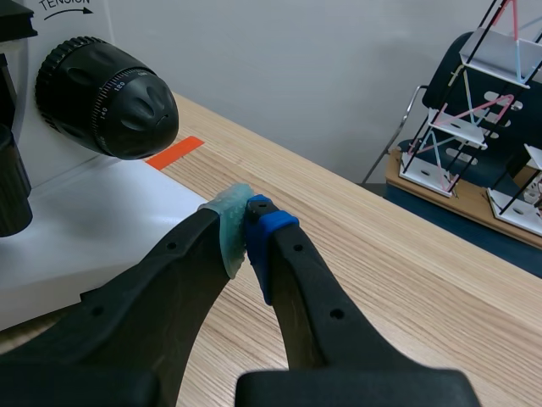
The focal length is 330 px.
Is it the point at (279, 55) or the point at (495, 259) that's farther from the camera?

point at (279, 55)

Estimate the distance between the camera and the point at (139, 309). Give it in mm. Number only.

69

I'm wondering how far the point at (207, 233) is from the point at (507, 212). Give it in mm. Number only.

1067

